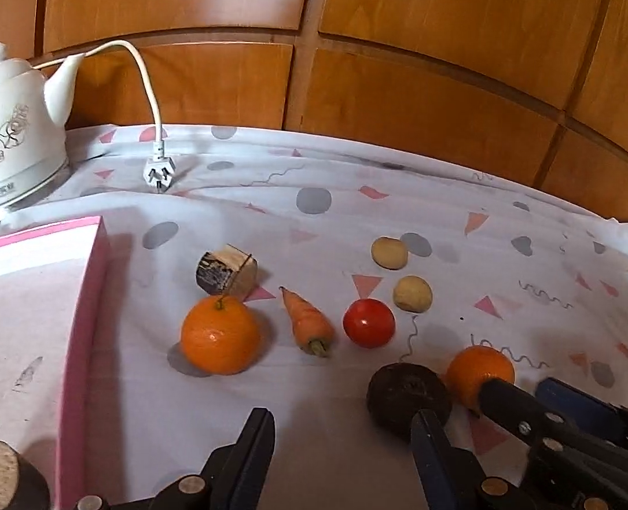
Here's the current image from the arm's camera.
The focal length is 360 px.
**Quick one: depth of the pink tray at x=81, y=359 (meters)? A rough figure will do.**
0.15 meters

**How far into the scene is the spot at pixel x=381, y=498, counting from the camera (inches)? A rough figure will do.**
5 inches

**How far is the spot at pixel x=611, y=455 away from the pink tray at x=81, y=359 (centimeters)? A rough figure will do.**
23 centimeters

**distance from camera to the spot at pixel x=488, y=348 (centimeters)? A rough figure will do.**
18 centimeters

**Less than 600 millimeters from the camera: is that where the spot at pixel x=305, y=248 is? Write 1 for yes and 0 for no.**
1

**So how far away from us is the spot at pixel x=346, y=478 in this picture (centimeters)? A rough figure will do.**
14 centimeters

